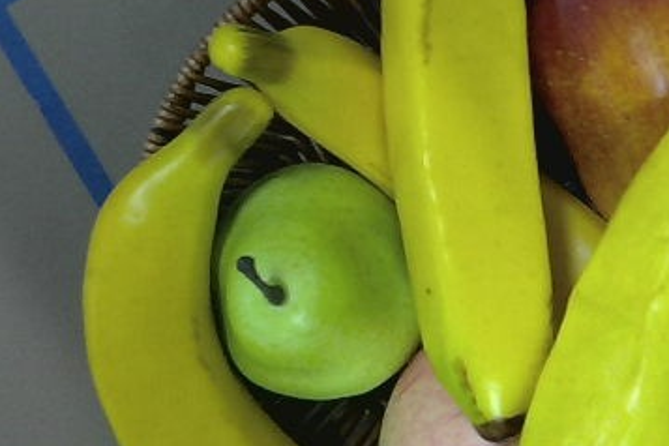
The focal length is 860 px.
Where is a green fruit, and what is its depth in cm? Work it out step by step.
Position in the image: (313, 297)
Edges: (289, 168), (333, 396)
Size in pixels = √((333 − 289)² + (396 − 168)²) = 232 px
True size ≈ 6.5 cm
Distance from the camera = focal length × true size / size in pixels = 860 × 6.5 / 232 = 24.1 cm
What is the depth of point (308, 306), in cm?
22.8
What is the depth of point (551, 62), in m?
0.228
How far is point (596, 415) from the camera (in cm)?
19.1
